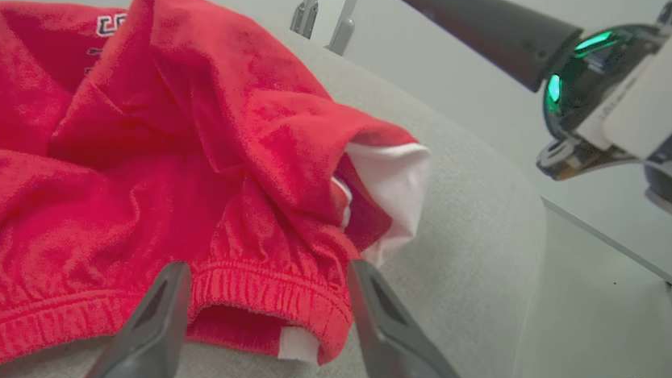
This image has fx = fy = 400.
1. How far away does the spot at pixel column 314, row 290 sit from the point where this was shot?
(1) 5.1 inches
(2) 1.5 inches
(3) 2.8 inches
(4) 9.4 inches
1
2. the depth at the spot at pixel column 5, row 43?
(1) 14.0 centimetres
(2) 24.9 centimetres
1
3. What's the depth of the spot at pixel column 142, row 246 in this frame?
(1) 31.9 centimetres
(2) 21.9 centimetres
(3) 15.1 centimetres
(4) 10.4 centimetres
3
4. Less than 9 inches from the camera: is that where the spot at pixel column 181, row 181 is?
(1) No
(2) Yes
2
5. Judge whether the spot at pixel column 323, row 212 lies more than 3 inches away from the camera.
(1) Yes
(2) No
1
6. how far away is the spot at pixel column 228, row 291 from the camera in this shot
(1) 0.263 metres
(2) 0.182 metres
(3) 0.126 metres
3
